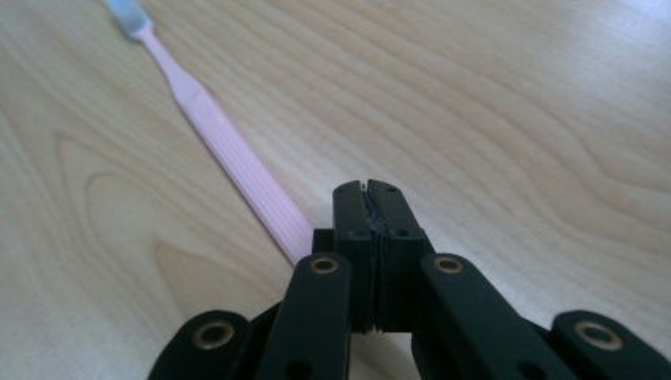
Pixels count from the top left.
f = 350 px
How much more depth does point <345, 84> have than point <288, 216> (cm)? Return JSON.
Answer:
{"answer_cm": 2.4}
Estimate the distance from the camera to point <128, 141>. [cm] Return JSON.
Answer:
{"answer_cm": 13.9}
How far from the camera would you say point <277, 154> is (cm)? Return JSON.
Answer:
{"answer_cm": 13.3}
Which is nearer to the camera, would you say: point <352, 249> or point <38, 250>? Return JSON.
Answer:
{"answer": "point <352, 249>"}
Let me know the depth of point <235, 46>. [cm] Return JSON.
Answer:
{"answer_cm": 15.9}
how far is it point <345, 84> to point <352, 249>
[cm] Return JSON.
Answer:
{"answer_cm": 9.0}
